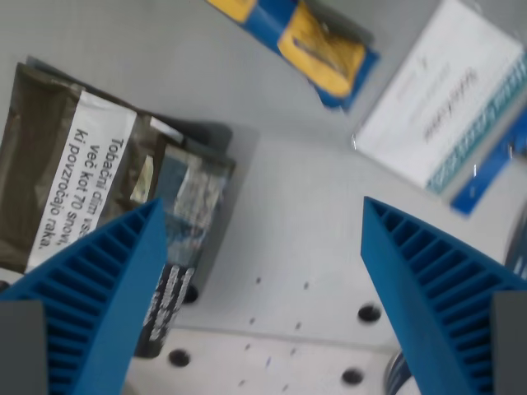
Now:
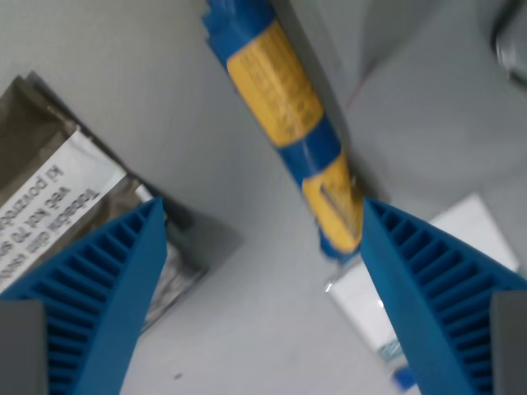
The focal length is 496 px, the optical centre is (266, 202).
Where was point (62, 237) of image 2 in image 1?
[111, 191]
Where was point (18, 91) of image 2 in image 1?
[24, 76]
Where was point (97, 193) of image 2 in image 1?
[122, 141]
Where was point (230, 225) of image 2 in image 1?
[241, 123]
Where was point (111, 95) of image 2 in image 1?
[95, 47]
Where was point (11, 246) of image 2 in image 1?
[74, 215]
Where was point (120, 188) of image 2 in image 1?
[137, 128]
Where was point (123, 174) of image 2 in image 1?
[134, 115]
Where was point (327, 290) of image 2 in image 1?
[355, 149]
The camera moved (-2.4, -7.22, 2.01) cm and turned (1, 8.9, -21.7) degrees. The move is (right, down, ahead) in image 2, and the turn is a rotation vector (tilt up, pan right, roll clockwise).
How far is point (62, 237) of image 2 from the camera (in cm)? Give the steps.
In image 1: (111, 191)
Lens distortion: small
Without the rotation = (111, 191) rotated by (-1, -8.9, 21.7) degrees = (38, 124)
Shift in y = 124 − 237 = -113 px
Pixels from centre = 124 − 202 = -78 px
Depth = (focal length × move down − pixels from centre × move ahead) / shift = (496 × (-7.22) − (-78) × 2.01) / (-113) = (-3581.12 − (-156.78)) / (-113) = -3424.34 / (-113) = 30.3 cm
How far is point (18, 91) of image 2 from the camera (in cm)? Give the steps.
In image 1: (24, 76)
Lens distortion: small
Without the rotation = (24, 76) rotated by (-1, -8.9, 21.7) degrees = (-6, -27)
Shift in y = -27 − 91 = -118 px
Pixels from centre = -27 − 202 = -229 px
Depth = (focal length × move down − pixels from centre × move ahead) / shift = (496 × (-7.22) − (-229) × 2.01) / (-118) = (-3581.12 − (-460.29)) / (-118) = -3120.83 / (-118) = 26.4 cm
